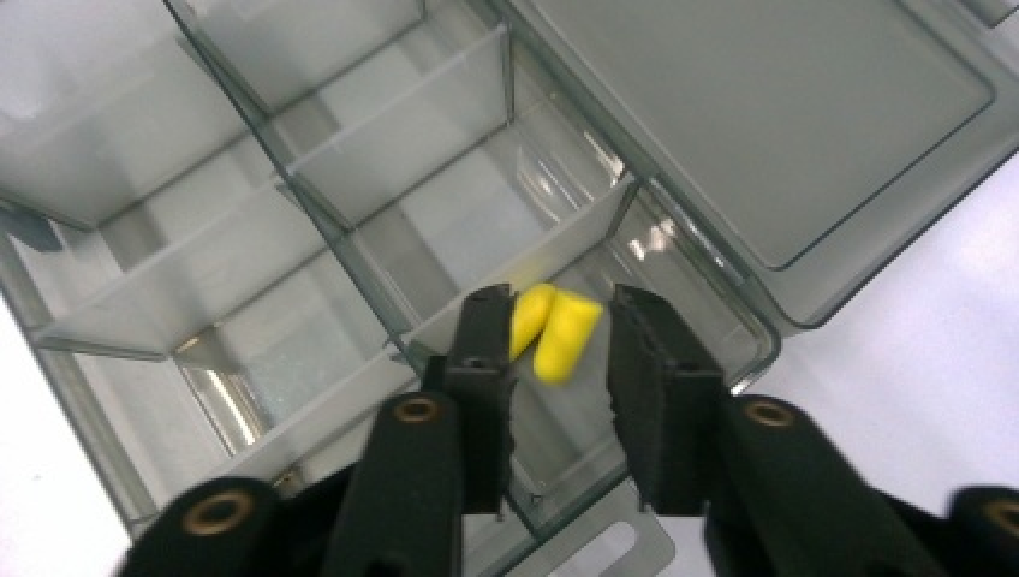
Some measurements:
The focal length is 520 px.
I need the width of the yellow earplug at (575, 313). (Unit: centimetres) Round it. In reality, the yellow earplug at (575, 313) is 1 cm wide.
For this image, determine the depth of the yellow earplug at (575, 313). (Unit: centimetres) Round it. The range from the camera to the yellow earplug at (575, 313) is 12 cm.
